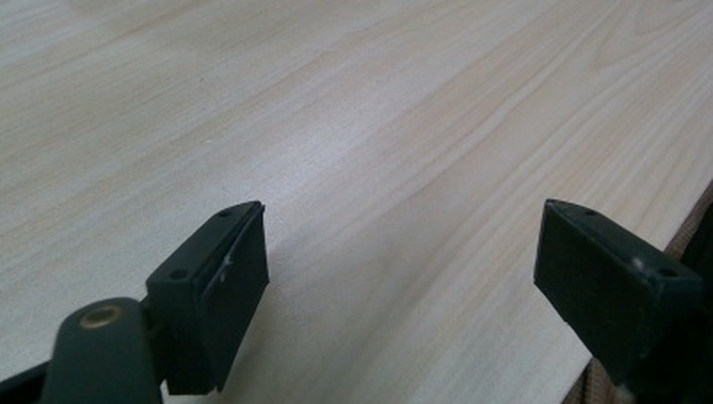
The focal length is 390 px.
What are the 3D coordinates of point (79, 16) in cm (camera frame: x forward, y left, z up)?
(13.8, 9.9, 6.6)

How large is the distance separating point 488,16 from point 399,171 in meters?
0.095

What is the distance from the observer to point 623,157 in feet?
0.535

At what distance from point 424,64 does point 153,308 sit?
0.136 m

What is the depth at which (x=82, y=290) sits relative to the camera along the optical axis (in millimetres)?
110

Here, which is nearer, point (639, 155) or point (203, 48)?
point (203, 48)

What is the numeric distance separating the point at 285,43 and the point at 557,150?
0.119 meters

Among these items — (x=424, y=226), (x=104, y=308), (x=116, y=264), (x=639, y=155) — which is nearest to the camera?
(x=104, y=308)

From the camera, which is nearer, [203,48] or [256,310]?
[256,310]

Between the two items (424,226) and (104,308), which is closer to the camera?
(104,308)

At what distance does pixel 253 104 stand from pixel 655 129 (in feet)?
0.581

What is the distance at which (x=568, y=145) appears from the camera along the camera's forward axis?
16.0 cm

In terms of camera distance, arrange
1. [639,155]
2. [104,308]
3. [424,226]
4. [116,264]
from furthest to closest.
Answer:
[639,155] → [424,226] → [116,264] → [104,308]

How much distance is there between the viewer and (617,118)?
0.559 feet

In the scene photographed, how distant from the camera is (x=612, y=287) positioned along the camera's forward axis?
0.231ft

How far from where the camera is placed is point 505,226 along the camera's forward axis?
0.142 m

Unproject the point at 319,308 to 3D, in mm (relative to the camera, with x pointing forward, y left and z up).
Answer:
(120, 12, -33)

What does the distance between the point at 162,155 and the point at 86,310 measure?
7.5cm

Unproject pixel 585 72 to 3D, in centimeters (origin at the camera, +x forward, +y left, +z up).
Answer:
(17.6, -10.7, 6.1)

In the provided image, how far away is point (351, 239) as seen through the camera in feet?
0.425

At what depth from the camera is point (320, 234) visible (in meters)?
0.128

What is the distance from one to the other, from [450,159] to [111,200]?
116 millimetres

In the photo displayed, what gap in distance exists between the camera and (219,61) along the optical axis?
14.3 centimetres
